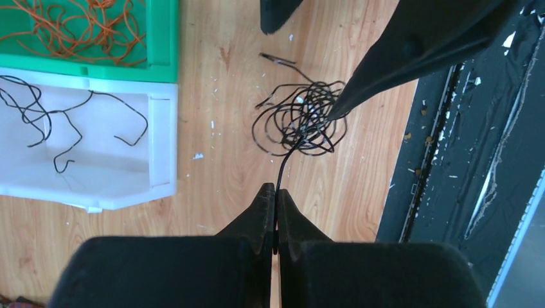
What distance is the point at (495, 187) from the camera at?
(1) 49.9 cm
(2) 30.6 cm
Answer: 2
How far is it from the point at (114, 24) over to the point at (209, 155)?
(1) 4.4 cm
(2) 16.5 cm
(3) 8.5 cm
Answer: 2
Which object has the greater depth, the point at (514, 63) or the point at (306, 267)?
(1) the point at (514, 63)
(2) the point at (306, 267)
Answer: 1
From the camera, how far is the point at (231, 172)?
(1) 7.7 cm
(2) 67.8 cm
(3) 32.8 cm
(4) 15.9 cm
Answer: 3
